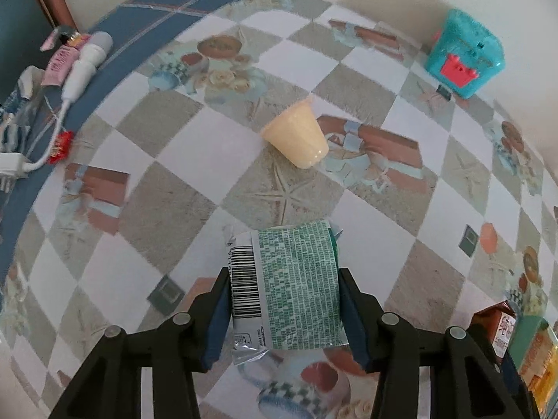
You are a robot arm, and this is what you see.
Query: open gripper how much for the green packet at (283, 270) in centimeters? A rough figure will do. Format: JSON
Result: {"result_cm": 5}
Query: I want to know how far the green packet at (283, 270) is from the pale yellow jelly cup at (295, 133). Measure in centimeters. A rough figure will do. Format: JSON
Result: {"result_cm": 8}
